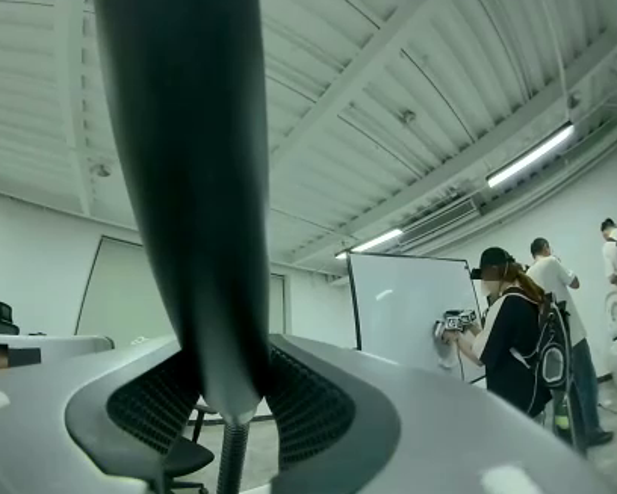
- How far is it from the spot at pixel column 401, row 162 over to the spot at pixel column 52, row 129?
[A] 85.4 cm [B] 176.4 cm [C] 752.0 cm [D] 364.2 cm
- D
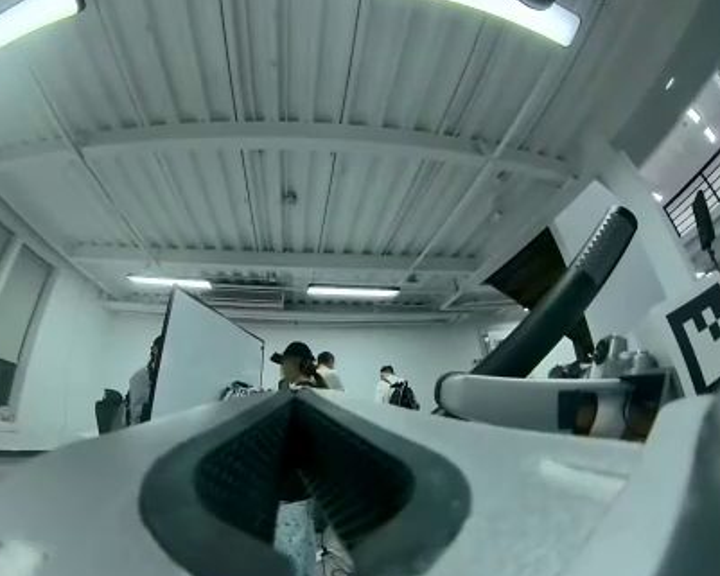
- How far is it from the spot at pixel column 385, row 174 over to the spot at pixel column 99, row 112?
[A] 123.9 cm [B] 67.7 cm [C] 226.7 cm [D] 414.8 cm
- C
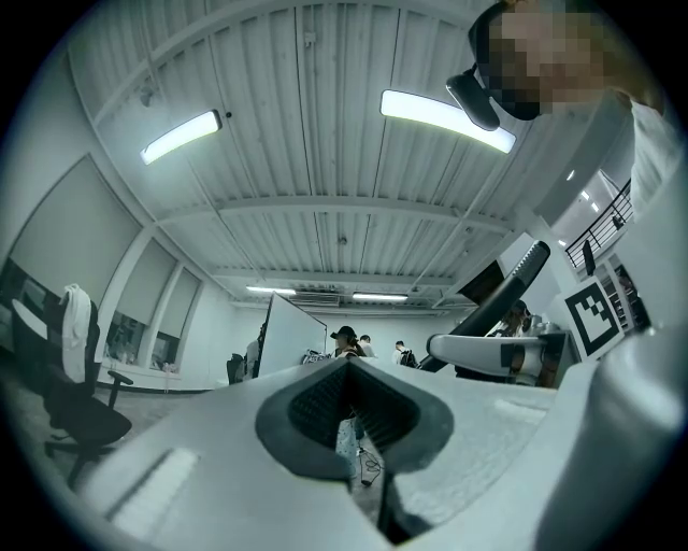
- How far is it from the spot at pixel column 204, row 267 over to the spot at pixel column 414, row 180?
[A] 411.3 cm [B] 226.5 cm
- A
